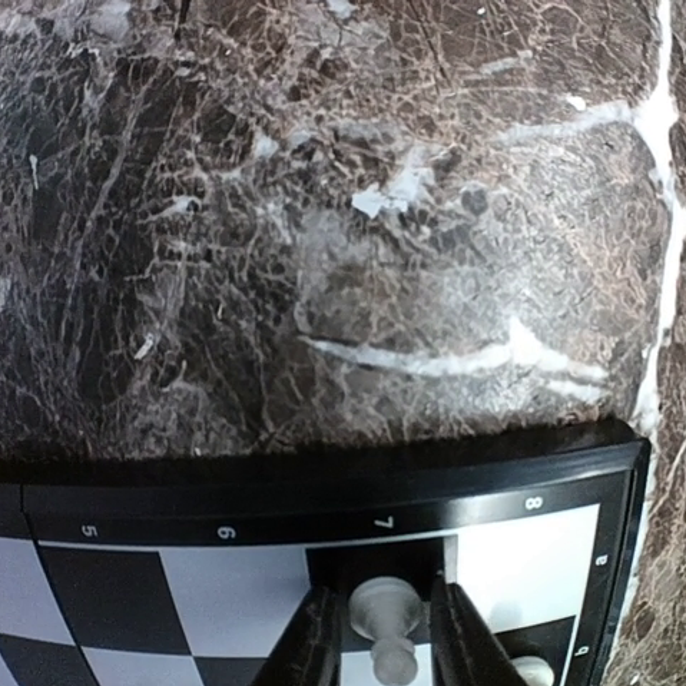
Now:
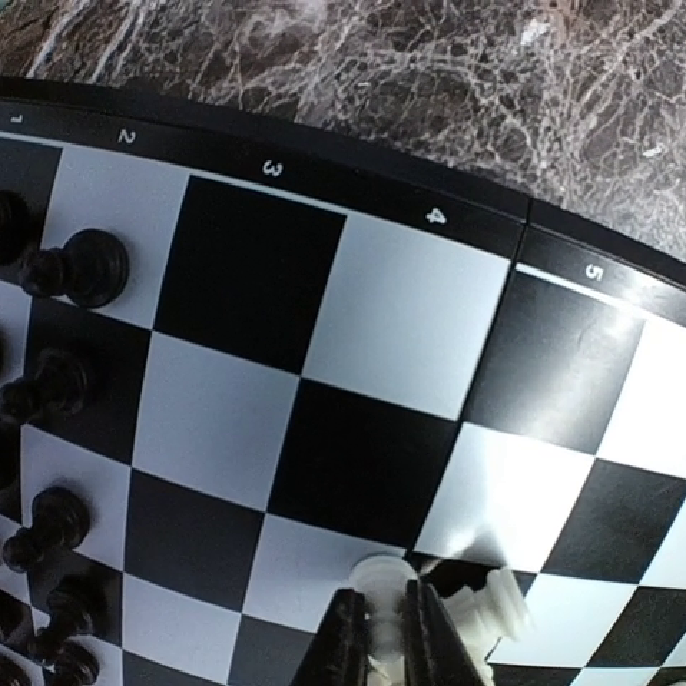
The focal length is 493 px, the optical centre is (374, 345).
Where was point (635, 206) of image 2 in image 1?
[149, 416]
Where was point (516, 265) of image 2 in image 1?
[38, 542]
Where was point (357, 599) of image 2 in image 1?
on the gripper
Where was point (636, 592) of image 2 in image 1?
out of view
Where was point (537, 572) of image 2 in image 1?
out of view
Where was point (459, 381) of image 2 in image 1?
[59, 622]
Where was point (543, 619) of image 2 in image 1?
out of view
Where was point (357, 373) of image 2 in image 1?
[8, 624]
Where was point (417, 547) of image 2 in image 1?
out of view
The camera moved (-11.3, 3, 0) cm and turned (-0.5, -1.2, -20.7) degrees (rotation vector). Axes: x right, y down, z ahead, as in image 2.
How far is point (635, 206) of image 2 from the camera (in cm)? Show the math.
In image 1: (149, 416)
Lens distortion: too large to triangulate
Estimated depth ≈ 10.3 cm
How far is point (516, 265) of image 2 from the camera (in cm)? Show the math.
In image 1: (38, 542)
Lens distortion: too large to triangulate
Estimated depth ≈ 9.0 cm
